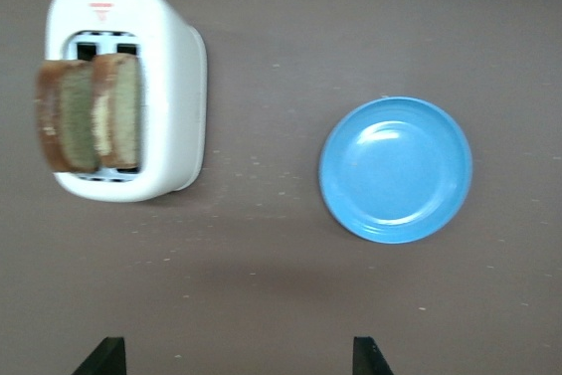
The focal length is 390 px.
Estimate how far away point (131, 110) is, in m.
0.36
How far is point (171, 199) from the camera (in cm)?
56.7
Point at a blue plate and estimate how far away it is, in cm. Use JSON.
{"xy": [395, 169], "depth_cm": 53.6}
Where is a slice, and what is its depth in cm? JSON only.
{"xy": [64, 81], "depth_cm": 33.3}
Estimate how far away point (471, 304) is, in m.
0.57
